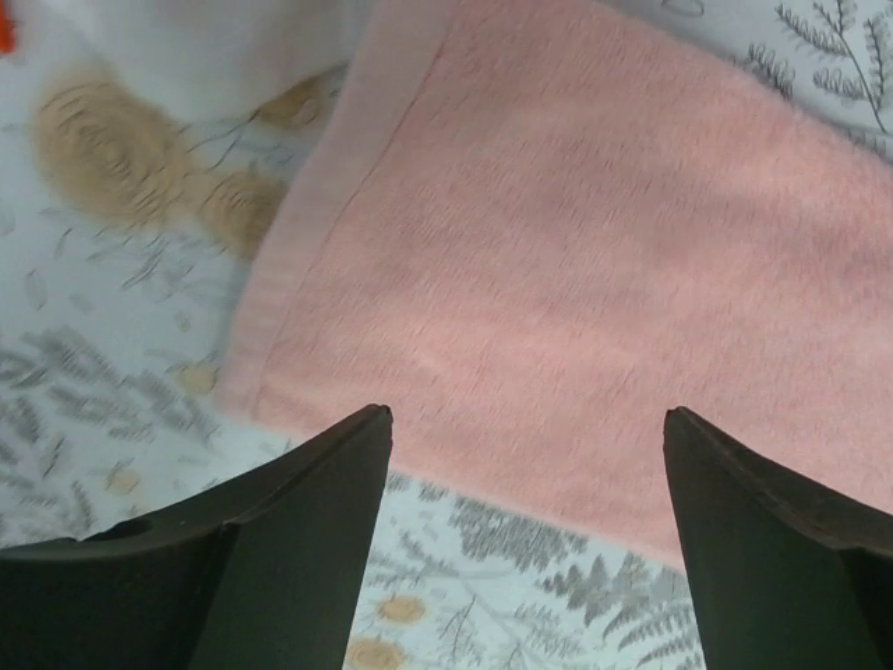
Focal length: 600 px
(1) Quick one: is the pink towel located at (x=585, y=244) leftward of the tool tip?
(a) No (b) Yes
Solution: a
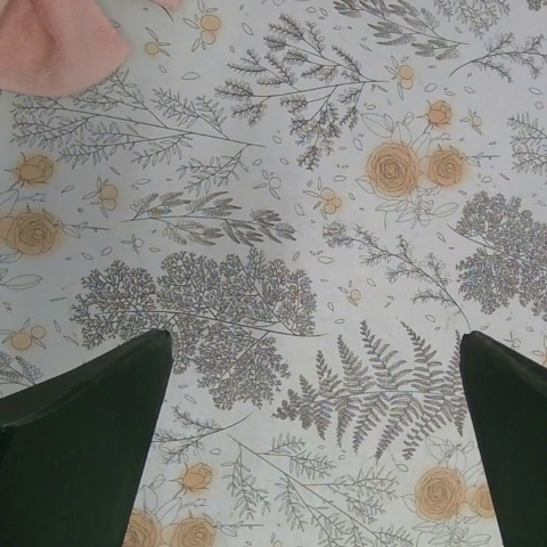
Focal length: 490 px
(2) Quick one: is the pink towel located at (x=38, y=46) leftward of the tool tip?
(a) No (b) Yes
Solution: b
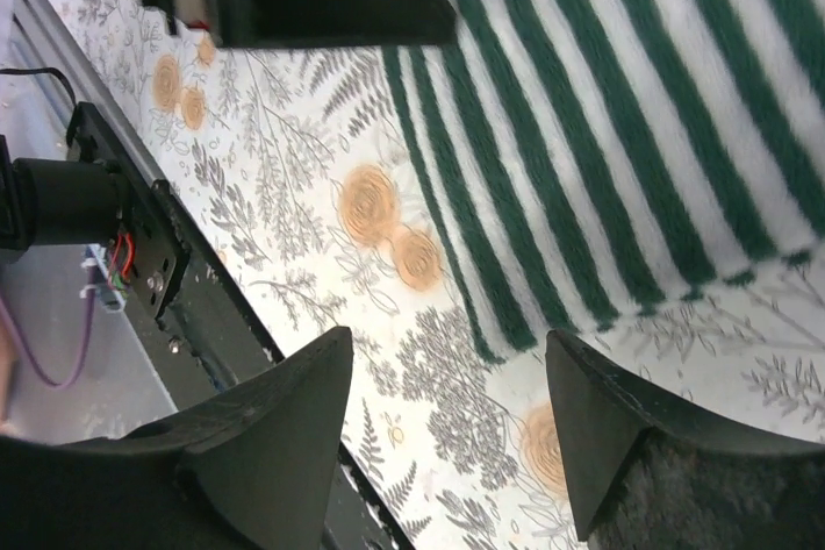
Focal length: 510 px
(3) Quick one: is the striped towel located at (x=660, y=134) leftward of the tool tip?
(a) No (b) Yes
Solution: a
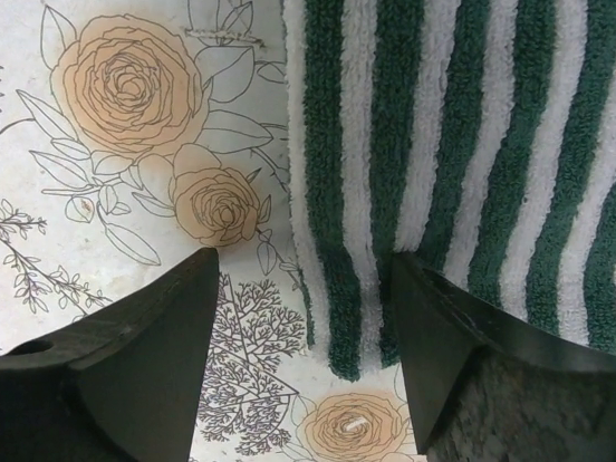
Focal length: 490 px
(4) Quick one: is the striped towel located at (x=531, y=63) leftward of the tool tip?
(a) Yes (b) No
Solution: b
